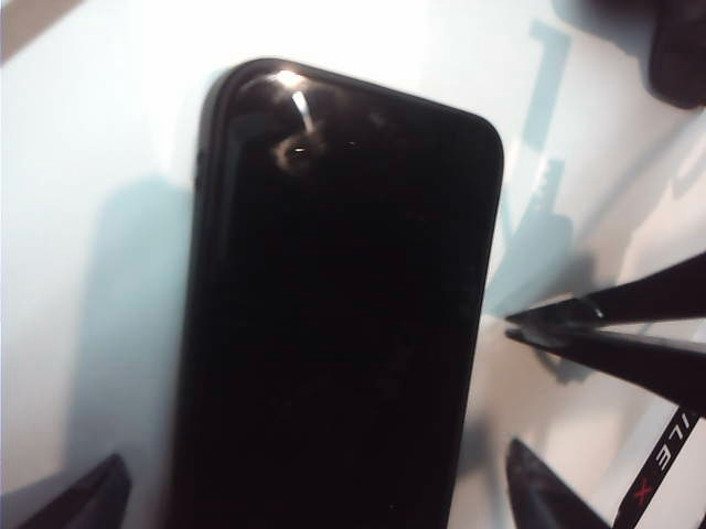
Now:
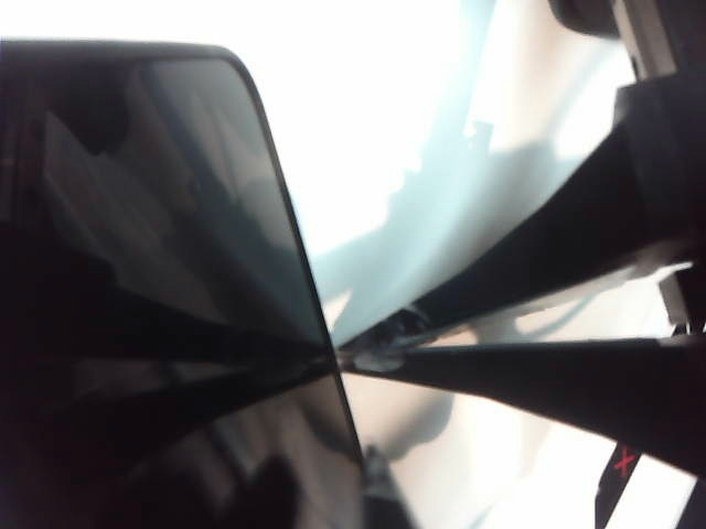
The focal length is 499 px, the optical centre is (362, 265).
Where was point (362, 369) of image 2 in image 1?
moved
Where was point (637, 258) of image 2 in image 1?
moved
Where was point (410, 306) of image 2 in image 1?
moved
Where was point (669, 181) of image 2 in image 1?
out of view
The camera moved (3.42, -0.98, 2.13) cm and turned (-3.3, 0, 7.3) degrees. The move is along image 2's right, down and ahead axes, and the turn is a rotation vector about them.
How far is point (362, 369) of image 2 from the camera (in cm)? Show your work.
Match in image 1: it moved, so can't triangulate
Depth by eye ≈ 13.8 cm
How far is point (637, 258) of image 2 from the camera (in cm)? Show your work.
Match in image 1: it moved, so can't triangulate
Depth by eye ≈ 9.5 cm
